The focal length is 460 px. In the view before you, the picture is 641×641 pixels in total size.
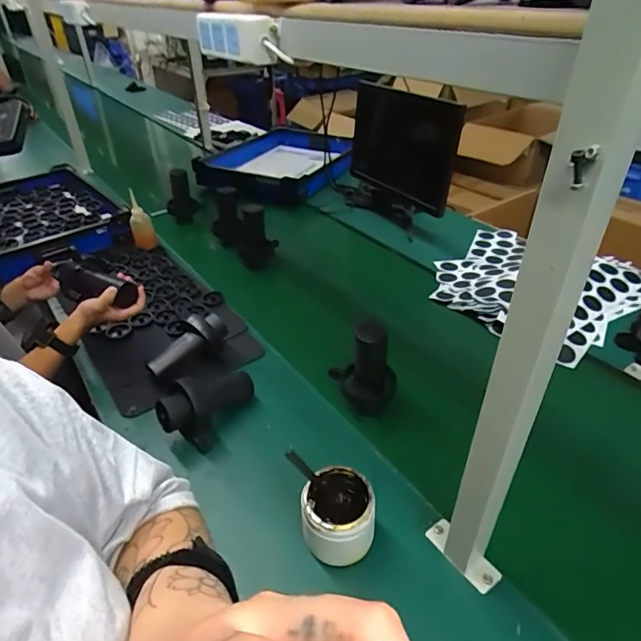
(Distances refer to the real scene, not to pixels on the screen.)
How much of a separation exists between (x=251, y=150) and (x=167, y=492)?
1919 mm

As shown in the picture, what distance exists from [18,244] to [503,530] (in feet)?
4.260

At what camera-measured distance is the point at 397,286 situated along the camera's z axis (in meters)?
1.195

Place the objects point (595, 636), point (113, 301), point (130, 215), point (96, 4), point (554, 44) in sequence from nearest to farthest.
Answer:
point (554, 44), point (595, 636), point (113, 301), point (96, 4), point (130, 215)

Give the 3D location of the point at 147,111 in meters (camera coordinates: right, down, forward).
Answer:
(-0.906, -1.094, 2.429)

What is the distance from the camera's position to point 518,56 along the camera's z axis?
347mm

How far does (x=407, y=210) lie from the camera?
4.647 ft

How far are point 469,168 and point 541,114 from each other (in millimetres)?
348

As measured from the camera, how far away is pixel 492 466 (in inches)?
20.25

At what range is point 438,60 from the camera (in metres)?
0.394

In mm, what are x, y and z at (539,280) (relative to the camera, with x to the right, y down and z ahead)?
(165, -30, 349)

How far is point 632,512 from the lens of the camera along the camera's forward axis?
0.722 m

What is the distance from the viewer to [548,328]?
381 millimetres

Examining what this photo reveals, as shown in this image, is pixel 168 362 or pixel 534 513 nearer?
pixel 534 513

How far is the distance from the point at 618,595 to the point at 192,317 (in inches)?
32.63

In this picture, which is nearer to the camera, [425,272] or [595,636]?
[595,636]

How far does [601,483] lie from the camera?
0.755 m

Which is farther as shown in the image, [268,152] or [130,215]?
[268,152]

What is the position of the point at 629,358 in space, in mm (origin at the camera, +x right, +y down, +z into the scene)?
(607, 74, 912)

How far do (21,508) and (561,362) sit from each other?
3.075 feet

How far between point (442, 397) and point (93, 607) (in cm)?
69.0

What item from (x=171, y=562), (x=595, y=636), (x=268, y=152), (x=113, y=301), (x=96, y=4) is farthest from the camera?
(x=268, y=152)

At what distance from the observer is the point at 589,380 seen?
86.7 cm
